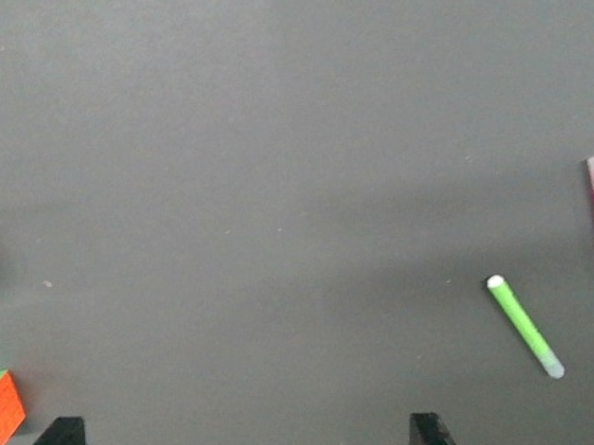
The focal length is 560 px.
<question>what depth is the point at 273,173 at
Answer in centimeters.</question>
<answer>52.6</answer>
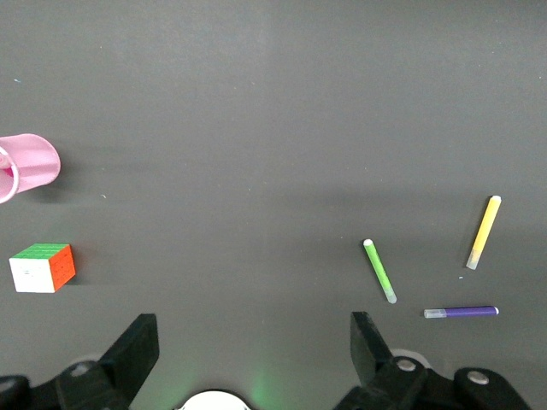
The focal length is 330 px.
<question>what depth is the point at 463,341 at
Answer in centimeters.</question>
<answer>63.2</answer>
